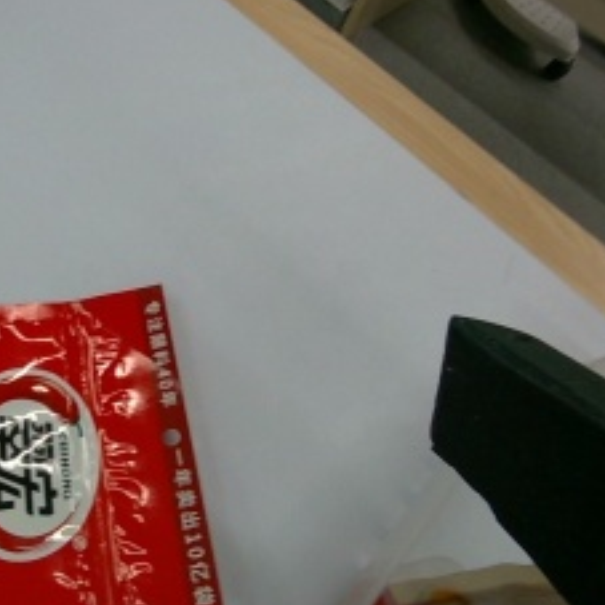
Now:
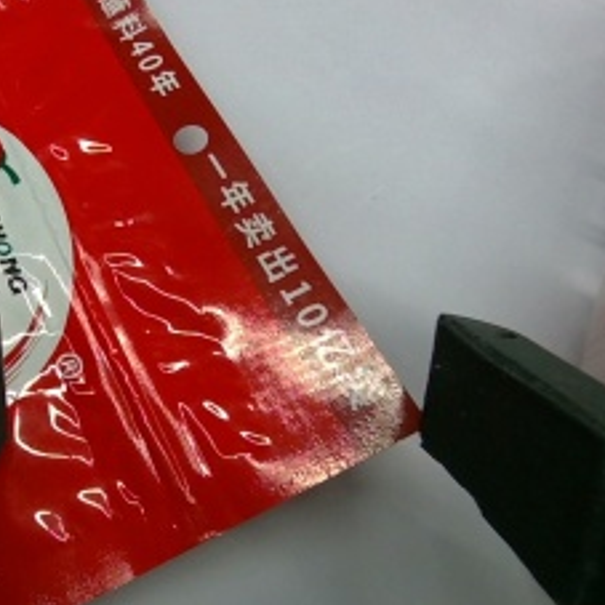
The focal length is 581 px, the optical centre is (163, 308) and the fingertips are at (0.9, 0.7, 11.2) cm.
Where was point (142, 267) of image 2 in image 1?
[128, 500]
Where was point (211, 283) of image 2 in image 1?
[156, 520]
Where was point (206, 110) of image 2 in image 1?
[183, 421]
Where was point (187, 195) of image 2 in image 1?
[160, 470]
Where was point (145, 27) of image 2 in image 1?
[169, 361]
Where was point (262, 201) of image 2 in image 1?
[194, 483]
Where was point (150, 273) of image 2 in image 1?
[131, 502]
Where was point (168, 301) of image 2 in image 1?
[135, 522]
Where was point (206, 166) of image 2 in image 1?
[174, 455]
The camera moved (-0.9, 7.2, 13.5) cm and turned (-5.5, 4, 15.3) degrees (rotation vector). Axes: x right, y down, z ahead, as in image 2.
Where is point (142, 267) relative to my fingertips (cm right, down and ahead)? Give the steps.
Match in image 1: (128, 500)
Lens distortion: small
Corrected for the turn = (128, 500) rotated by (5.5, -4, -15.3) degrees = (133, 449)
Disparity in y = 449 − 267 = 182 px
Pixels from centre = 449 − 308 = 141 px
Depth = (focal length × move down − pixels from centre × move ahead) ÷ disparity = (581 × 7.2 − 141 × 13.5) ÷ 182 = (4183.2 − 1903.5) ÷ 182 = 2279.7 ÷ 182 = 12.5 cm
Right of the camera = (x − centre x) × depth ÷ focal length = (142 − 163) × 12.5 ÷ 581 = -0.5 cm
Down from the camera = (y − centre y) × depth ÷ focal length = (267 − 308) × 12.5 ÷ 581 = -0.9 cm
From the fingertips = (right, down, depth) − fingertips = (-0.5, -0.9, 12.5) − (0.9, 0.7, 11.2) = (-1.4, -1.6, 1.3) cm
Would the fingertips close on that exact spot? no
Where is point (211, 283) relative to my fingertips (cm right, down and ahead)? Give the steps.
Match in image 1: (156, 520)
Lens distortion: small
Corrected for the turn = (156, 520) rotated by (5.5, -4, -15.3) degrees = (164, 459)
Disparity in y = 459 − 283 = 176 px
Pixels from centre = 459 − 308 = 151 px
Depth = (focal length × move down − pixels from centre × move ahead) ÷ disparity = (581 × 7.2 − 151 × 13.5) ÷ 176 = (4183.2 − 2038.5) ÷ 176 = 2144.7 ÷ 176 = 12.2 cm
Right of the camera = (x − centre x) × depth ÷ focal length = (211 − 163) × 12.2 ÷ 581 = 1.0 cm
Down from the camera = (y − centre y) × depth ÷ focal length = (283 − 308) × 12.2 ÷ 581 = -0.5 cm
From the fingertips = (right, down, depth) − fingertips = (1.0, -0.5, 12.2) − (0.9, 0.7, 11.2) = (0.1, -1.2, 1.0) cm
Would the fingertips close on that exact spot? maybe
